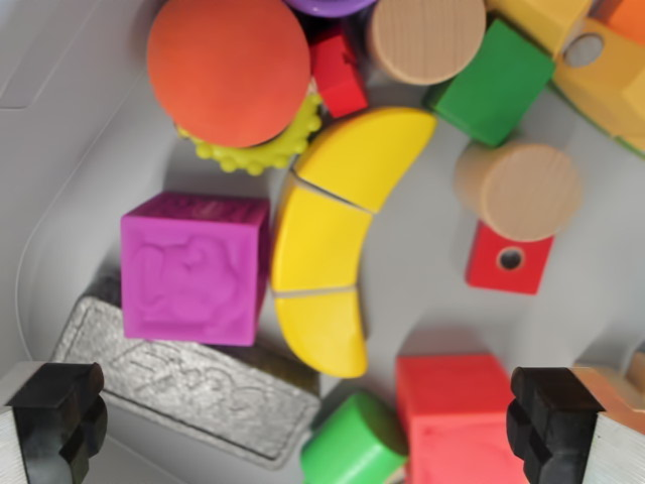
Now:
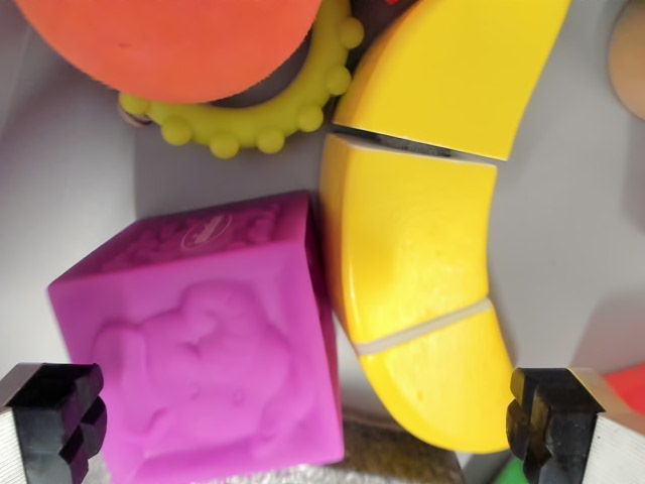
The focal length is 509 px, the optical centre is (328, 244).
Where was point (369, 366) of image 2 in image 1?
[279, 305]
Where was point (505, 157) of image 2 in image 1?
[376, 211]
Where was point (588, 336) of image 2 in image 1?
[417, 330]
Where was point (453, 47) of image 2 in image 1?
[358, 149]
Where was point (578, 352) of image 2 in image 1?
[410, 339]
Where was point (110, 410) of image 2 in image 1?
[133, 290]
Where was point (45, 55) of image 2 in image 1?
[140, 88]
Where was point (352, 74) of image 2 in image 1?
[309, 144]
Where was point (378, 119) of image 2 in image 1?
[314, 175]
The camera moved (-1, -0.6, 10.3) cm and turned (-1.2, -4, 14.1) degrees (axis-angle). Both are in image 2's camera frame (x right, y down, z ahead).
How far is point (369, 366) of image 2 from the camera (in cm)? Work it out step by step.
Match in image 1: (279, 305)
Lens distortion: small
Without the rotation = (279, 305) rotated by (1.2, 4, -14.1) degrees = (329, 300)
Disparity in y = 300 - 366 = -66 px
Pixels from centre = 300 - 244 = 56 px
Depth = (focal length · move down - pixels from centre · move ahead) / disparity = (509 · (-0.6) - 56 · 10.3) / (-66) = (-305.4 - 576.8) / (-66) = -882.2 / (-66) = 13.4 cm
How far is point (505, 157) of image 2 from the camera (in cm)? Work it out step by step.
Match in image 1: (376, 211)
Lens distortion: small
Without the rotation = (376, 211) rotated by (1.2, 4, -14.1) degrees = (401, 185)
Disparity in x = 401 - 505 = -104 px
Pixels from centre = 401 - 328 = 73 px
Depth = (focal length · move right - pixels from centre · move ahead) / disparity = (509 · (-1) - 73 · 10.3) / (-104) = (-509 - 751.9) / (-104) = -1260.9 / (-104) = 12.1 cm
